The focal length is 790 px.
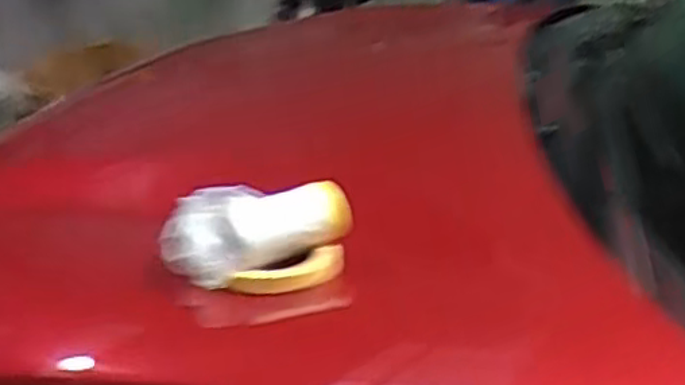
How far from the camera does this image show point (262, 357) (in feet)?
2.313

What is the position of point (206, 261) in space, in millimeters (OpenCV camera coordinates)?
(-117, 60, 680)

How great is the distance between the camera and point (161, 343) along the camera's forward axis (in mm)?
726

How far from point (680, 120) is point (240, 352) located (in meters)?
0.883

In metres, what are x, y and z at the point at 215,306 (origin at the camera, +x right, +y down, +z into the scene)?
(-0.107, 0.096, 0.666)

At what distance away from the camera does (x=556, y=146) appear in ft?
3.608

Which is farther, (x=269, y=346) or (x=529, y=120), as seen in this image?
(x=529, y=120)

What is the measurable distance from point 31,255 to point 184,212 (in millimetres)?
425

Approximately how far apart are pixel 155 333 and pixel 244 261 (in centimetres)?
12.5

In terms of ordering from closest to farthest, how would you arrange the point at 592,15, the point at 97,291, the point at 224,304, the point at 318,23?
the point at 224,304, the point at 97,291, the point at 592,15, the point at 318,23

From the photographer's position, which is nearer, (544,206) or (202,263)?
(202,263)

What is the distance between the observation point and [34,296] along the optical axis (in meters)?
1.043

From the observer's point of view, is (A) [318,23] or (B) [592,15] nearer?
(B) [592,15]

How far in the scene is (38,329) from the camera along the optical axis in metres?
1.037

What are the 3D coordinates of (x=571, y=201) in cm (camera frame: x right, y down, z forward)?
(31.0, 1.2, 107.0)

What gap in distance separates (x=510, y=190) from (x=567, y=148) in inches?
5.07

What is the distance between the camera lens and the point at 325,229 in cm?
69.8

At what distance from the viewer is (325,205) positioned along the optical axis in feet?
2.344

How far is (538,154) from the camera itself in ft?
3.548

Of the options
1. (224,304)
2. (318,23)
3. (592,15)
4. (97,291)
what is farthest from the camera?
(318,23)

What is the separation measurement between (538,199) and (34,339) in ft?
2.248

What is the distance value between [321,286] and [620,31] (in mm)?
1041

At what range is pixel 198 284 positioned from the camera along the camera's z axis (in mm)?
656
